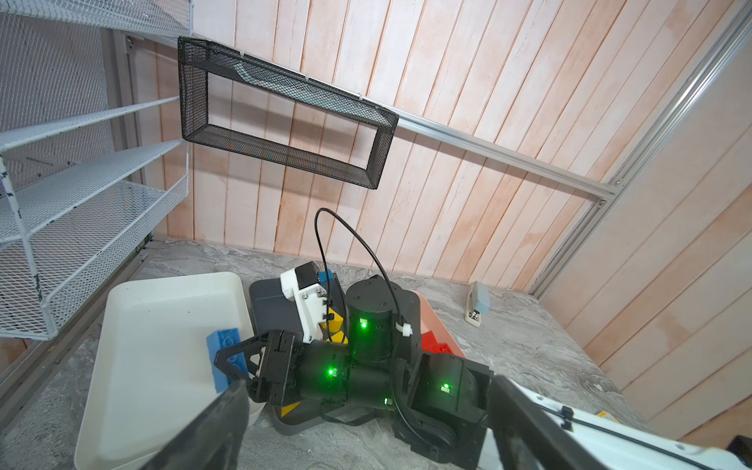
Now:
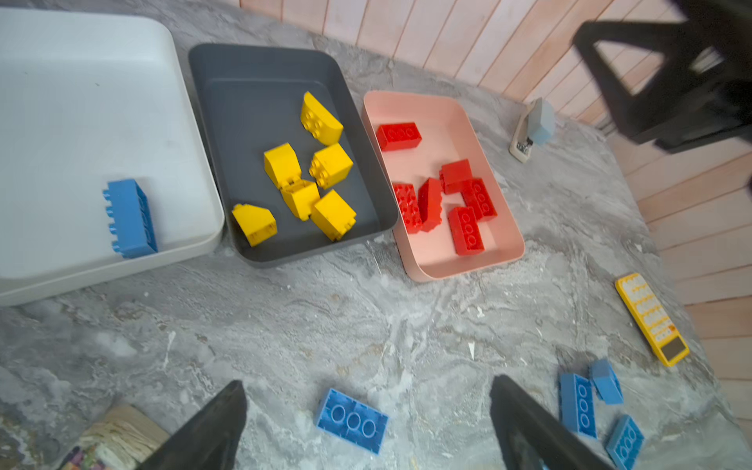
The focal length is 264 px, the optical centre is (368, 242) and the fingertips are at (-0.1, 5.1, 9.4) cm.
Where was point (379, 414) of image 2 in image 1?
out of view
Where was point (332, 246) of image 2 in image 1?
[340, 410]
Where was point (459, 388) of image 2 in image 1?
out of view
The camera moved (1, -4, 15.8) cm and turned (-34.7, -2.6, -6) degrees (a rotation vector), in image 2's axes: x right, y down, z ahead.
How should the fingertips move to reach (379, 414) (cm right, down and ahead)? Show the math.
Same point in image 1: out of view, so can't triangulate
Depth by eye ≈ 25.5 cm
Right of the camera ≈ 1.1 cm
Down from the camera ≈ 15.5 cm
From the fingertips = (right, down, depth) - fingertips = (1.1, 15.5, 25.5) - (-0.1, 5.1, 9.4) = (1.2, 10.4, 16.1) cm
If I closed now, would that point be between the fingertips? no
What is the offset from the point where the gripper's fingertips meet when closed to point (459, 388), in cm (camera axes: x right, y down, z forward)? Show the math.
Same point in image 1: out of view, so can't triangulate
Depth by eye ≈ 31.1 cm
Right of the camera ≈ 10.7 cm
Down from the camera ≈ 16.1 cm
From the fingertips = (right, down, depth) - fingertips = (10.7, 16.1, 31.1) - (-0.1, 5.1, 9.4) = (10.8, 11.0, 21.7) cm
If I closed now, would that point be between the fingertips? no
